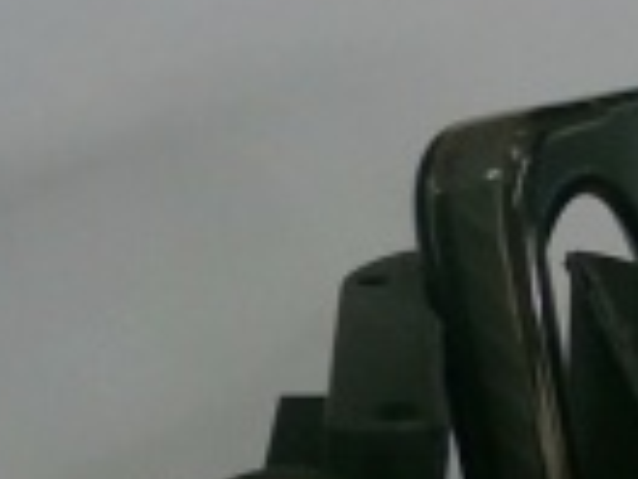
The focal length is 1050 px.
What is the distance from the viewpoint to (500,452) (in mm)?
96

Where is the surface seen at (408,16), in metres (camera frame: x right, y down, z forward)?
(0.025, -0.061, 0.291)

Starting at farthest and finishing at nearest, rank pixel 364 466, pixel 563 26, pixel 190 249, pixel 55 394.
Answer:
1. pixel 563 26
2. pixel 190 249
3. pixel 55 394
4. pixel 364 466

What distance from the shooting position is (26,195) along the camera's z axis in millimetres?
239

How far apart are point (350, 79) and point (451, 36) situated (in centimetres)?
3.6

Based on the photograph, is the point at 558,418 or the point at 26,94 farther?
the point at 26,94

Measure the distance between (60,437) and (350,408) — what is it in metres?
0.151

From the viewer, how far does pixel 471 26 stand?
11.61 inches

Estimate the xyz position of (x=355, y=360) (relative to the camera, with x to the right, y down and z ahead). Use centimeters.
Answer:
(0.3, 1.0, 8.8)

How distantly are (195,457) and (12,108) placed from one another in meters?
0.091

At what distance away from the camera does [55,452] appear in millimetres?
216

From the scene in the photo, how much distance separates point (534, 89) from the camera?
11.46 inches

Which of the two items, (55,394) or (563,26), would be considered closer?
(55,394)

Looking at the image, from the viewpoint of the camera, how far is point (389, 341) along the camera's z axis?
0.299 ft

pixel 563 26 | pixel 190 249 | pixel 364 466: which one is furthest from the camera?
pixel 563 26

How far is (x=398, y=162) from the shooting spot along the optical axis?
26.9 cm

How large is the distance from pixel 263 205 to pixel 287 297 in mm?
24

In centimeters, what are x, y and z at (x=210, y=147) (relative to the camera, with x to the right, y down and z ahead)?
(-2.6, -2.2, 25.7)

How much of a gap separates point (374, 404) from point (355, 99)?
0.200m

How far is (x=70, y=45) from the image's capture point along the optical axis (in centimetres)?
25.9

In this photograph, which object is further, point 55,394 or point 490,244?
point 55,394

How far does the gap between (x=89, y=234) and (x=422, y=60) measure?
104mm

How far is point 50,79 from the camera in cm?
25.3
